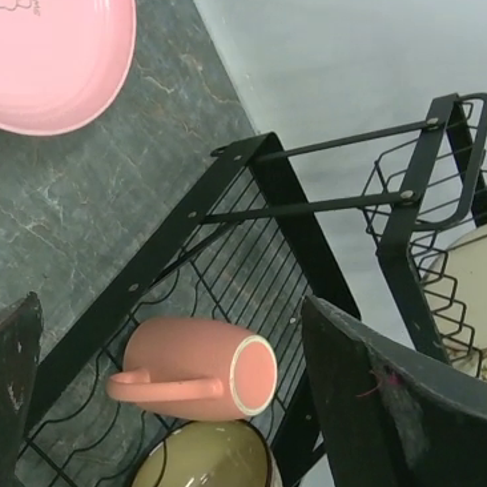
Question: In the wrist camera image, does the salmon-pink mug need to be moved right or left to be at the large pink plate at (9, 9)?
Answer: Left.

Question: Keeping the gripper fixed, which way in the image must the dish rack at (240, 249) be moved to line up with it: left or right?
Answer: Left.

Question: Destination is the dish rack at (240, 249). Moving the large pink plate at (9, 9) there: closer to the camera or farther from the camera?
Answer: Farther.

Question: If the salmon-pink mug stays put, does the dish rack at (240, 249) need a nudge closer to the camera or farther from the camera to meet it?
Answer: Closer.

